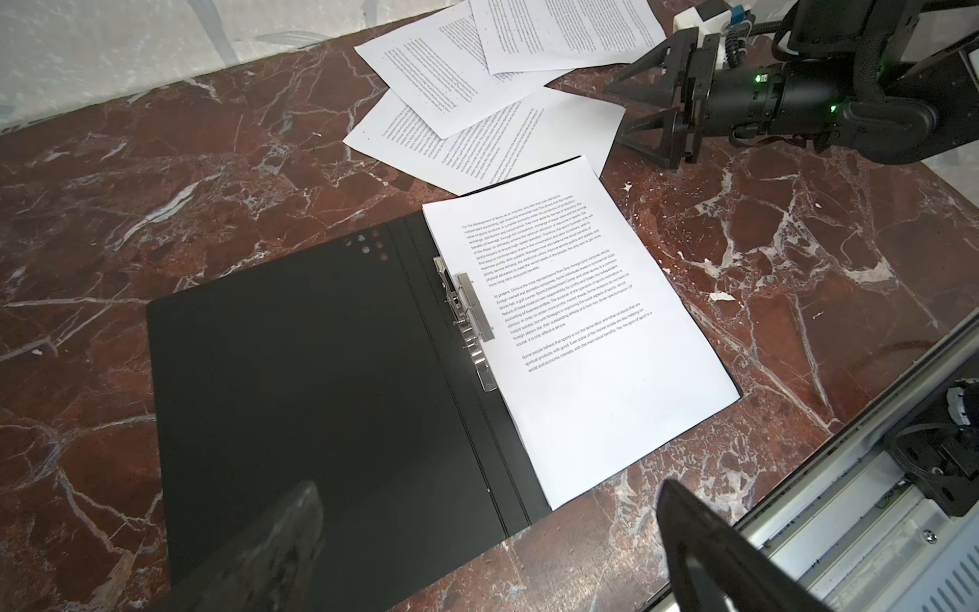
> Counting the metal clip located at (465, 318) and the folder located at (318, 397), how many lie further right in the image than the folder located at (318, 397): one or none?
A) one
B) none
A) one
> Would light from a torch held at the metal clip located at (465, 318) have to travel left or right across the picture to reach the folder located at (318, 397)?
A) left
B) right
A) left
